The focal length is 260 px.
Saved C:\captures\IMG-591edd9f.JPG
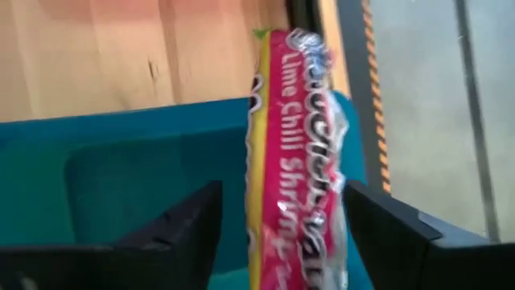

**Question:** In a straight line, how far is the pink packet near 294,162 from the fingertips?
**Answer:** Around 25 millimeters, I'd say.

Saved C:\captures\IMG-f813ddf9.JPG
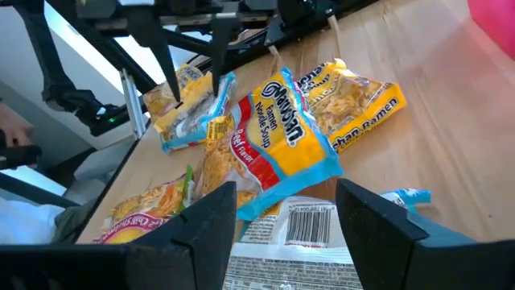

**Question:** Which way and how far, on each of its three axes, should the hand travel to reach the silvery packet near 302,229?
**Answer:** 15 millimeters right, 54 millimeters down and 42 millimeters forward, relative to the hand.

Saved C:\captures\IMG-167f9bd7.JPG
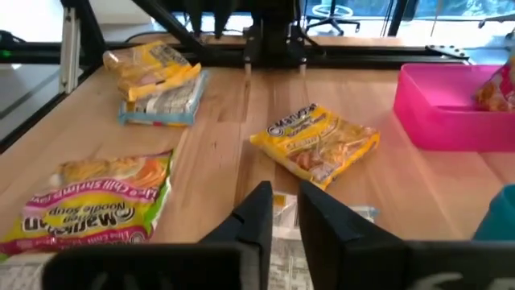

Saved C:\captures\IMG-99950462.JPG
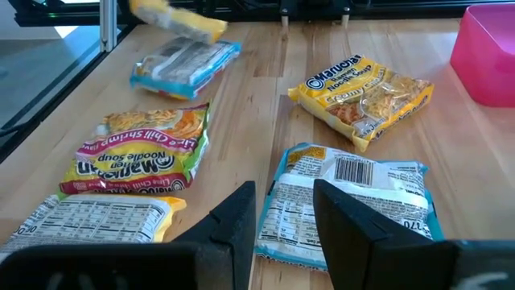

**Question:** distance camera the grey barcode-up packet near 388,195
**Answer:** Its depth is about 202 millimeters.

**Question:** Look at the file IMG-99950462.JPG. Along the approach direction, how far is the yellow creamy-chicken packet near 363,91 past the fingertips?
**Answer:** That'd be 197 millimeters.

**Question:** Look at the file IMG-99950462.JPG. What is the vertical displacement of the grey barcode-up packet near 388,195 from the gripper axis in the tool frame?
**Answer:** Shift 52 millimeters down to line up.

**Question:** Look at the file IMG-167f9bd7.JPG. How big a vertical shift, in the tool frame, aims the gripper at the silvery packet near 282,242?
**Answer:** Estimate: 98 millimeters down.

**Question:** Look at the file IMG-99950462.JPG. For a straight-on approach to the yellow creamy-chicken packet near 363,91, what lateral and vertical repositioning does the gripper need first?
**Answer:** Correction is 101 millimeters right and 10 millimeters up.

